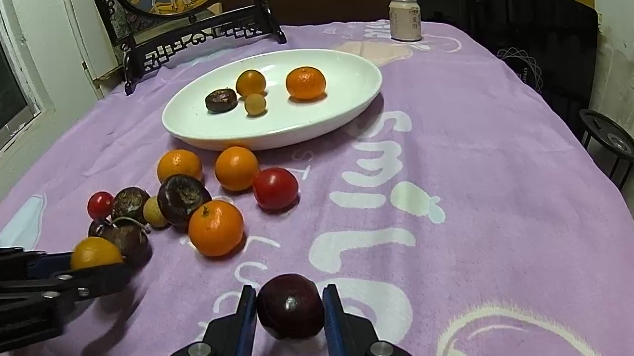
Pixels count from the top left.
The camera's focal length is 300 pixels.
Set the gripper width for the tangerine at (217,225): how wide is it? About 3.7 centimetres.
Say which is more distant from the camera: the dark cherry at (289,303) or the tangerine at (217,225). The tangerine.
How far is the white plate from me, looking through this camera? About 32.4 centimetres.
